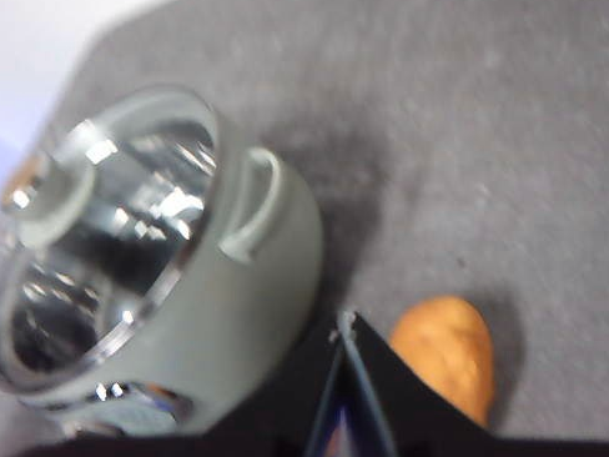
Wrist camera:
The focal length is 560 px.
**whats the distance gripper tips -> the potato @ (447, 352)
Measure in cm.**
About 18.5 centimetres

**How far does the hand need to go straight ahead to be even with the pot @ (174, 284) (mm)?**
About 171 millimetres

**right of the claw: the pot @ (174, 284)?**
No

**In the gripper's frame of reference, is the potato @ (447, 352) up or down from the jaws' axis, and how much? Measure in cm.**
Down 10.5 centimetres

